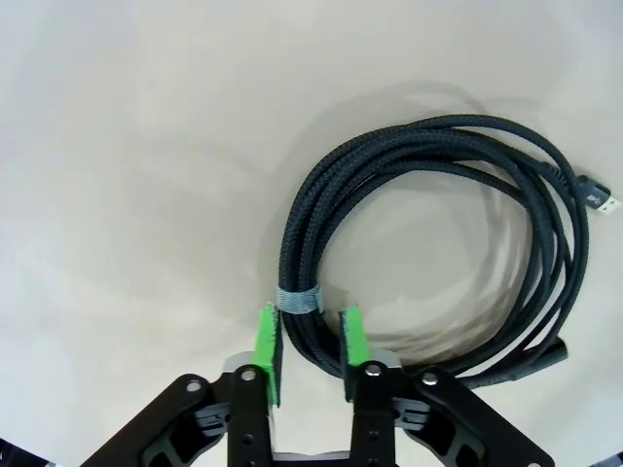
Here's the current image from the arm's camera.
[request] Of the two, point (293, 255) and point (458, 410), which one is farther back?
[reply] point (293, 255)
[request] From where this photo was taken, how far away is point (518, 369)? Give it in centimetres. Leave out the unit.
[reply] 16.2
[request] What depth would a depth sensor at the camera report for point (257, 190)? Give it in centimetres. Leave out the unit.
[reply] 14.2
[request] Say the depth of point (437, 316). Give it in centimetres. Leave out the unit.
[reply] 16.4
